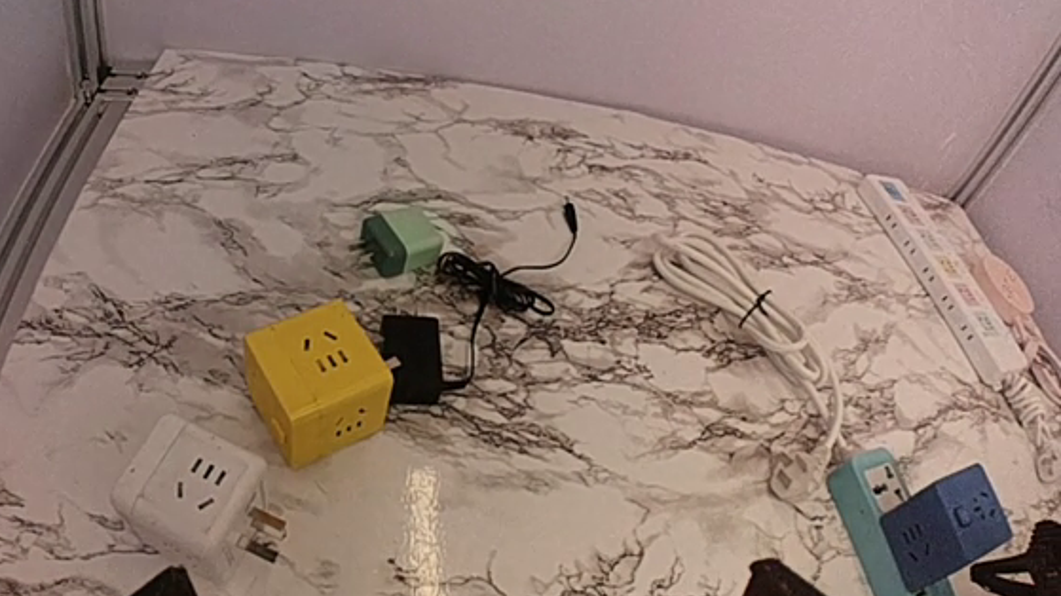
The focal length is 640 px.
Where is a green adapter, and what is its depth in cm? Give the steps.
Position in the image: (401, 240)
Opposite edges: (368, 250), (435, 229)
Span in the image = sqrt((435 - 368)**2 + (250 - 229)**2) = 70 px
Actual span ~ 4.9 cm
Distance = focal length * actual span / span in the image = 640 * 4.9 / 70 = 44.8 cm
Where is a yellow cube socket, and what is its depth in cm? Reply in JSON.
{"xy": [321, 382], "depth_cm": 30.9}
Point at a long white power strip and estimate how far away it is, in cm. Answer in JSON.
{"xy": [987, 340], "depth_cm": 52.6}
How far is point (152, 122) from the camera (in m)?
0.497
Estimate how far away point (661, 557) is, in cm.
34.3
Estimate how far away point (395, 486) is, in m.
0.341
